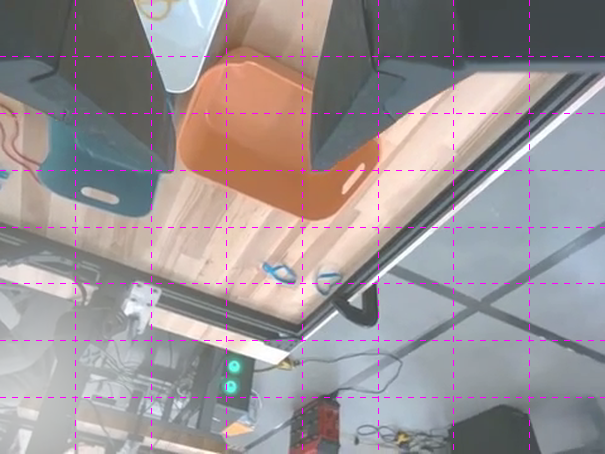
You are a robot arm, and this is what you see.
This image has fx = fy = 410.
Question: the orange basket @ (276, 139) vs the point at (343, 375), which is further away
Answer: The point at (343, 375)

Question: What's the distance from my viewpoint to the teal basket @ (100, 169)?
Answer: 55cm

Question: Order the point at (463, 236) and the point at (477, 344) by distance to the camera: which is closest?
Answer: The point at (463, 236)

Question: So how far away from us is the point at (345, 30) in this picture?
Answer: 7cm

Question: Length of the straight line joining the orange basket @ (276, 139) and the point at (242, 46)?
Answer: 12cm

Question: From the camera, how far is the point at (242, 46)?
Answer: 44cm

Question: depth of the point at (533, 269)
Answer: 212cm

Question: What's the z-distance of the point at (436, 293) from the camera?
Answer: 231cm

